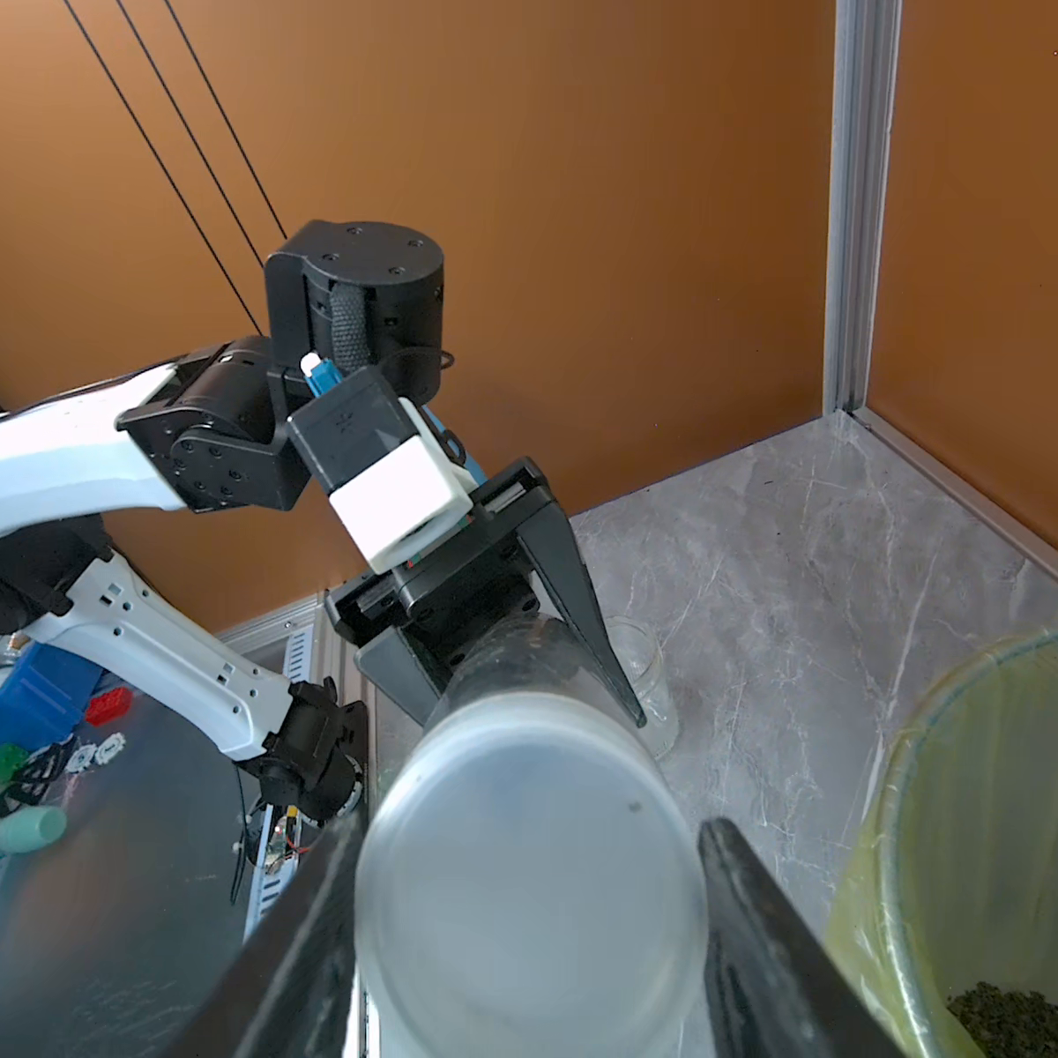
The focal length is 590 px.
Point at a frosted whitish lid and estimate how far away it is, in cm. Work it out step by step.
Pixel: (528, 870)
Endpoints: (357, 874), (702, 874)
Size in the image = 702 - 357 = 345 px
Physical size: about 4.8 cm
Distance from the camera = focal length * physical size / size in the image = 590 * 4.8 / 345 = 8.2 cm
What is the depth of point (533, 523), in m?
0.226
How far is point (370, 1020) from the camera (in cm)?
25.6
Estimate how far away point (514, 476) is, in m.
0.238
